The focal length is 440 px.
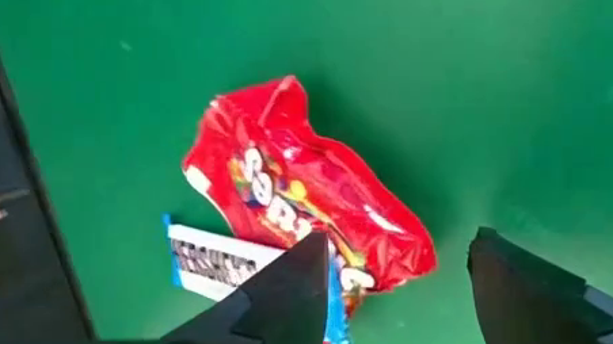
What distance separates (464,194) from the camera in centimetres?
11.5

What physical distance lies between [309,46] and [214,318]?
3.44 inches

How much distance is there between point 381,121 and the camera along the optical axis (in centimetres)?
12.3

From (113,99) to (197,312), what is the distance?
0.323 ft

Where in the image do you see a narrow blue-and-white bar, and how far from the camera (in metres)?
[214,262], 0.171 metres

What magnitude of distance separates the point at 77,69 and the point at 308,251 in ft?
0.513

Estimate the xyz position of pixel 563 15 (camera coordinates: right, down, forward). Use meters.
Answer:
(0.056, -0.034, 0.089)

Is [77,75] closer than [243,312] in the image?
No

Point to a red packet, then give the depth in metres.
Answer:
(308, 206), 0.123 metres

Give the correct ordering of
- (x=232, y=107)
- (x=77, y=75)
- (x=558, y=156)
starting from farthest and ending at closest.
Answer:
(x=77, y=75)
(x=232, y=107)
(x=558, y=156)

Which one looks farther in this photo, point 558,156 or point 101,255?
point 101,255

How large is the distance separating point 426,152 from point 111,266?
0.182 metres

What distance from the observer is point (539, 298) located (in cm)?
6.7

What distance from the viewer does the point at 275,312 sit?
0.214 feet

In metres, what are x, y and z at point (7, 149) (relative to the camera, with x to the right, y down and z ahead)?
(-0.154, -0.012, 0.250)

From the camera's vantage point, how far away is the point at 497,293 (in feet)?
0.272

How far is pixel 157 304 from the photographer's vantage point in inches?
8.78

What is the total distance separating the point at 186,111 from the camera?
16.7 cm

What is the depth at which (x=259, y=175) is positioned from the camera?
0.131 m
